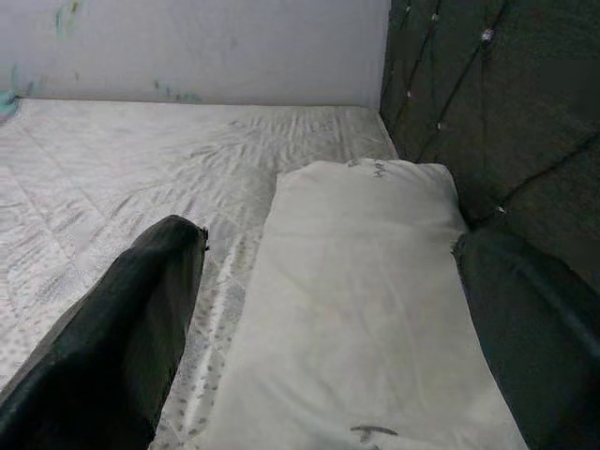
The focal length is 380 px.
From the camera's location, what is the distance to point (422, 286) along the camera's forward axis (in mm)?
391

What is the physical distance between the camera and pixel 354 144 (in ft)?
3.63

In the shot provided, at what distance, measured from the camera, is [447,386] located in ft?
1.00

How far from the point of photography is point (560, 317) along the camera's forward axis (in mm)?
66

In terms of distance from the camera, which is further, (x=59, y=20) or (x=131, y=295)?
(x=59, y=20)

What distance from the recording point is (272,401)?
325mm

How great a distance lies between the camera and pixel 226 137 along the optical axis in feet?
3.78

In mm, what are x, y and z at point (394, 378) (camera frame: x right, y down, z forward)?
(78, 129, 313)

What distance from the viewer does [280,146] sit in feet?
3.58

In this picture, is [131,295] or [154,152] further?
[154,152]

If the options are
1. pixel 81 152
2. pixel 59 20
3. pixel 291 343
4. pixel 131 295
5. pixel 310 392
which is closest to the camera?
pixel 131 295

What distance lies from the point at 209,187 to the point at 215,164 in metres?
0.12

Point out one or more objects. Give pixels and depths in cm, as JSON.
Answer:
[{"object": "pillow", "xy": [356, 320], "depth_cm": 36.2}]

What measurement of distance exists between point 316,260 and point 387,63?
3.276ft

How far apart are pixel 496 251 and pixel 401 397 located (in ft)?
0.83

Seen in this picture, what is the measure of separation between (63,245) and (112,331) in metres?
0.76

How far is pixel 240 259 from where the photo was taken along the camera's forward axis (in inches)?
26.74

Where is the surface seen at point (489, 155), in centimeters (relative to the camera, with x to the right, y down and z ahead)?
(26.3, -9.3, 52.3)
